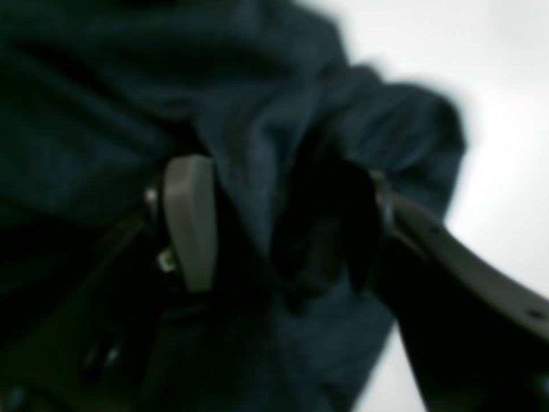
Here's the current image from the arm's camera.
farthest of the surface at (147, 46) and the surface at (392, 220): The surface at (147, 46).
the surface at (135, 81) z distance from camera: 0.106 metres.
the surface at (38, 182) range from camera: 0.100 metres.
